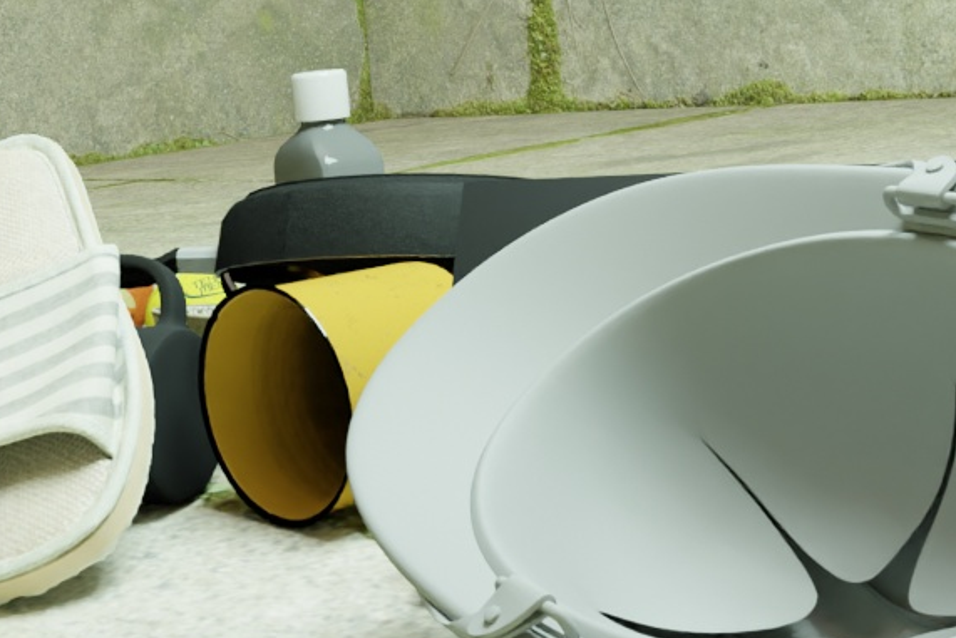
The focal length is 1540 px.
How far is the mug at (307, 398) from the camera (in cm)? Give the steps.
Opposite edges: (322, 275), (322, 518)
Actual size ≈ 10.4 cm
Apparent size = 518 − 275 = 243 px
Depth = focal length × actual size ÷ apparent size = 1540 × 10.4 ÷ 243 = 65.9 cm
